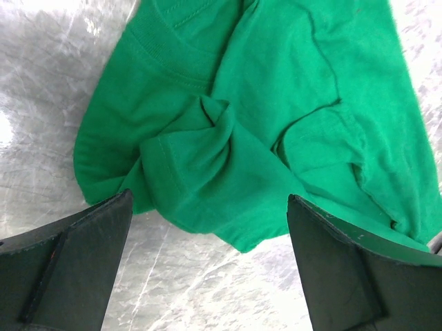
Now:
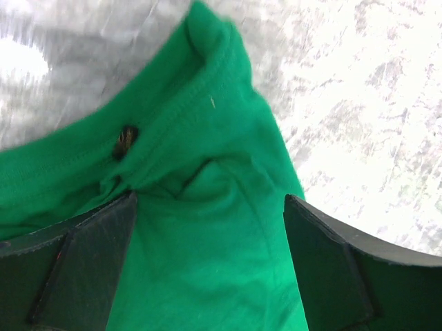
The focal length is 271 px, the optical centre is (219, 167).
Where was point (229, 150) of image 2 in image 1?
out of view
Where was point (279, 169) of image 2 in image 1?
out of view
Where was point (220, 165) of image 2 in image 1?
out of view
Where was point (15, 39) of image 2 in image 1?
out of view
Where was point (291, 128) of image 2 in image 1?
out of view
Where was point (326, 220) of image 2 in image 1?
on the gripper
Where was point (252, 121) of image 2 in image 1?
out of view
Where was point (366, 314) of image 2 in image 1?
on the gripper
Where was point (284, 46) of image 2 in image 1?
out of view
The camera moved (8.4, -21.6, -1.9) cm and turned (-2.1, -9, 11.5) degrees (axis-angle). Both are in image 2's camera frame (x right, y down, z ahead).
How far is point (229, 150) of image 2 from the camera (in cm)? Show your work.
Match in image 1: out of view, so can't triangulate
Estimated depth ≈ 16.7 cm
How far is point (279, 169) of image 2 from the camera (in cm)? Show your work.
Match in image 1: out of view, so can't triangulate
Estimated depth ≈ 18.5 cm
